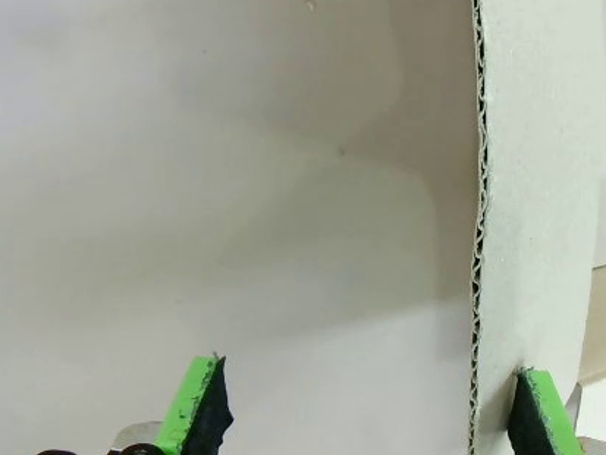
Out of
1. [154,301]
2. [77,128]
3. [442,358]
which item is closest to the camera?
[77,128]

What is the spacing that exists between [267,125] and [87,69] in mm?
95

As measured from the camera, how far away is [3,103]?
0.234 m

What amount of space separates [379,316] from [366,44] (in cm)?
15.7

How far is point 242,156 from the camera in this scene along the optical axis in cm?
26.8

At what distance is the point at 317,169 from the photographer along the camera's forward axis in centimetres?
27.8

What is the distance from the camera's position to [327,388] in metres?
0.324

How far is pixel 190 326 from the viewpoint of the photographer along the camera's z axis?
0.293m

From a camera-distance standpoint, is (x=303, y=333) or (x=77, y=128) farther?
(x=303, y=333)

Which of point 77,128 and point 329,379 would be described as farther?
point 329,379

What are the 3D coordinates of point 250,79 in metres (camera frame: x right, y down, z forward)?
(-0.027, -0.073, 0.256)

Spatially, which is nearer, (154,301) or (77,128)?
(77,128)

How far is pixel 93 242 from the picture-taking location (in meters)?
0.267

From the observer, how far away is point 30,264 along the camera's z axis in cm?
26.3

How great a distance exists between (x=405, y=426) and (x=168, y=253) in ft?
0.666

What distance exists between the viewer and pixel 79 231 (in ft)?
0.864

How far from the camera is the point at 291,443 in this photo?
13.15 inches

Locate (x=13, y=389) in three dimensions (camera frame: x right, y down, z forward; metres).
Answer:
(-0.179, 0.097, 0.283)

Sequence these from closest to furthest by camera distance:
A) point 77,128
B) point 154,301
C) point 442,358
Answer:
point 77,128 < point 154,301 < point 442,358

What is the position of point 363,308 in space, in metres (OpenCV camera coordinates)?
(0.035, 0.048, 0.311)

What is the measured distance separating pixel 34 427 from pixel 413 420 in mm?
255

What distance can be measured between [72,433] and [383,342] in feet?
0.681

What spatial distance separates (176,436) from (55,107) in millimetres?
197
